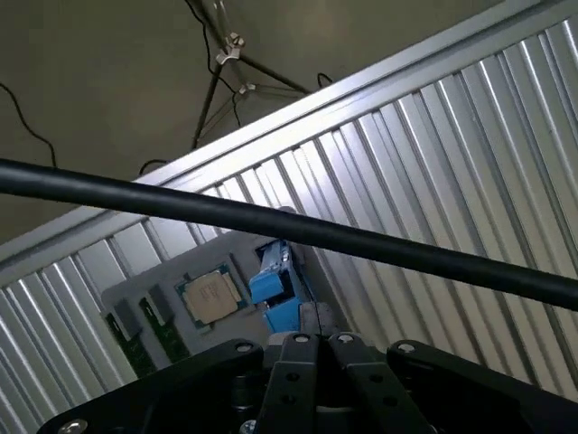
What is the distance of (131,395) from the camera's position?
0.267ft

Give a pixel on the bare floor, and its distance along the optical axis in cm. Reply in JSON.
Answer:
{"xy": [89, 53], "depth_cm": 114.0}

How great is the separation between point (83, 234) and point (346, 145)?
0.876ft

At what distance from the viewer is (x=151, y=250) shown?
13.47 inches

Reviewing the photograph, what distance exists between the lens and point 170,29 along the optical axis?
1.128 m

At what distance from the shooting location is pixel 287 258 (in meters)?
0.234

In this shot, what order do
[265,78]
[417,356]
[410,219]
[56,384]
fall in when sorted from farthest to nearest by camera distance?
[265,78], [56,384], [410,219], [417,356]

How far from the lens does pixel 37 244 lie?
344 mm

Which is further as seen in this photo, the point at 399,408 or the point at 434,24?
the point at 434,24

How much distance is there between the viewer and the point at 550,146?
0.328 m

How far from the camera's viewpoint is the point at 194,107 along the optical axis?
114.4 cm

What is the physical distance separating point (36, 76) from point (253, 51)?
71.6 centimetres

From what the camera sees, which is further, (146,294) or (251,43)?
(251,43)

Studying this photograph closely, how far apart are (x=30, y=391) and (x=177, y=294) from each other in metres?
0.195

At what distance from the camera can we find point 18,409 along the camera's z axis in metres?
0.366

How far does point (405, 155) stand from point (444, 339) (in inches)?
7.29

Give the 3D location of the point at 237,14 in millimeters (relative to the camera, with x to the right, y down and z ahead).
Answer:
(-163, -664, 1132)

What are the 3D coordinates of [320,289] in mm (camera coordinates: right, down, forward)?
(30, 66, 341)
